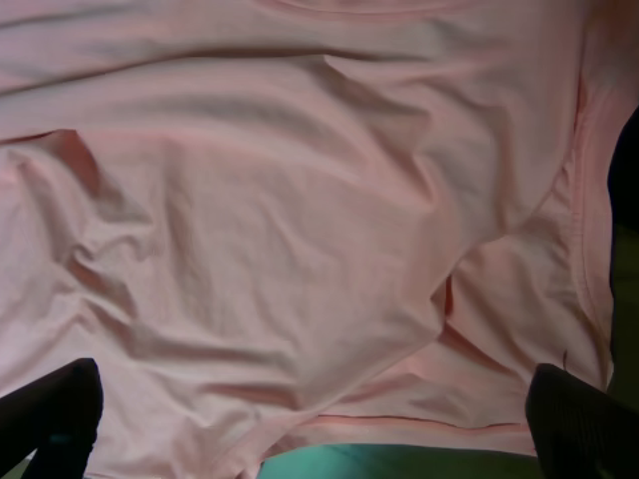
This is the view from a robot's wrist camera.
Approach-axis distance from fingertips to the pink cloth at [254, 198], please. Measure in inches.
Still 8.6 inches.
Would the gripper have to move left or right to meet the pink cloth?
That's left.
